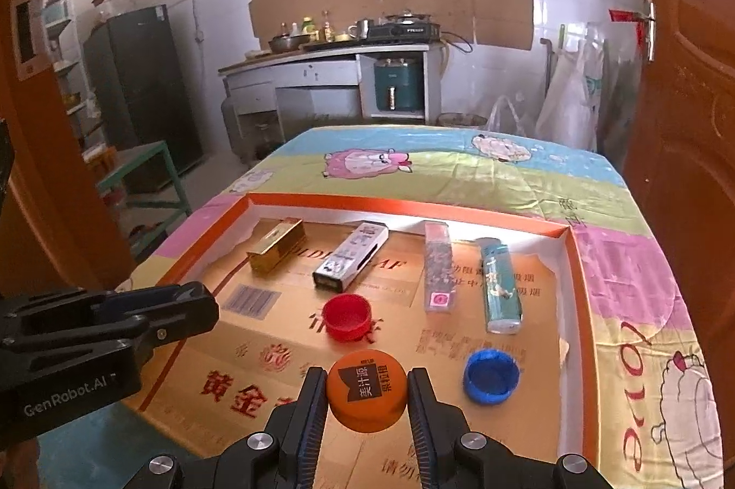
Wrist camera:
<question>If I stand where the camera is, which way do I move my hand to go from the orange disc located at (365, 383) to the blue cap located at (492, 375), right or left?</question>
<answer>Right.</answer>
<question>Which direction should a lid resting on the blue cap located at (492, 375) be shifted in the image to cover the orange disc instead, left or right?</question>
<answer>Left.</answer>
<question>In a depth visualization where nearer surfaces are drawn brighter, which would appear darker, the orange disc or the blue cap located at (492, 375)?</question>
<answer>The blue cap.</answer>
<question>Suppose a depth sensor's output is colored so far things are bright and near things are dark. Which of the orange disc or the blue cap located at (492, 375) shows up brighter?</question>
<answer>The blue cap.</answer>
